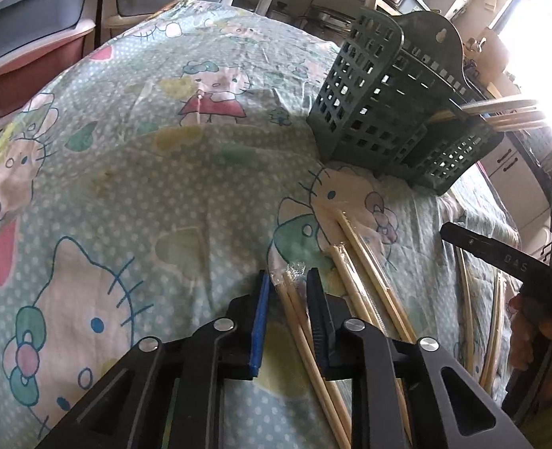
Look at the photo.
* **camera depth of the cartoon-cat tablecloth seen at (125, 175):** 114 mm.
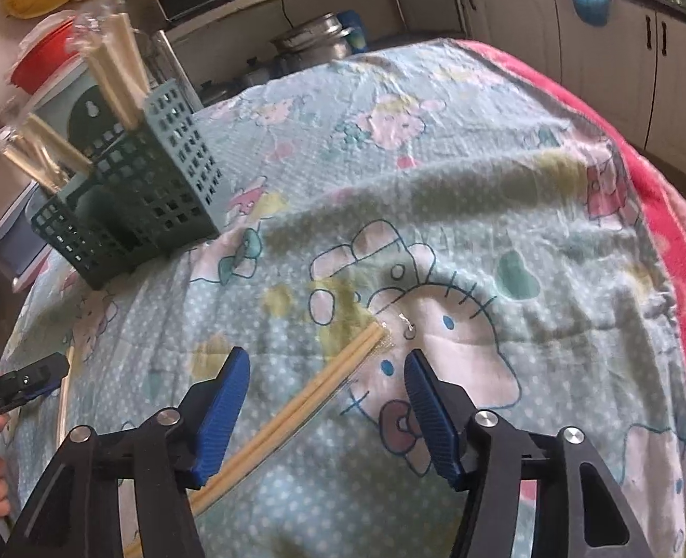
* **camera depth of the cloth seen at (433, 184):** 180 mm.
